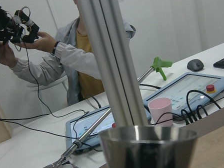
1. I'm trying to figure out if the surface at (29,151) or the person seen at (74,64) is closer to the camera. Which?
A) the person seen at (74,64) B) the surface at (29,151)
B) the surface at (29,151)
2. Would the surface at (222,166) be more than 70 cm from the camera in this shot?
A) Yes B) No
B) No
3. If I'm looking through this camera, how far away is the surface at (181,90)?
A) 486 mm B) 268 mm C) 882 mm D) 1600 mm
C) 882 mm
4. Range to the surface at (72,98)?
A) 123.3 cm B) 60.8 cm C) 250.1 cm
A) 123.3 cm
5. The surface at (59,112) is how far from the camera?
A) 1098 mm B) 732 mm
A) 1098 mm
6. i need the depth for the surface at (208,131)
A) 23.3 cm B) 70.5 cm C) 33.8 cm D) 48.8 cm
D) 48.8 cm
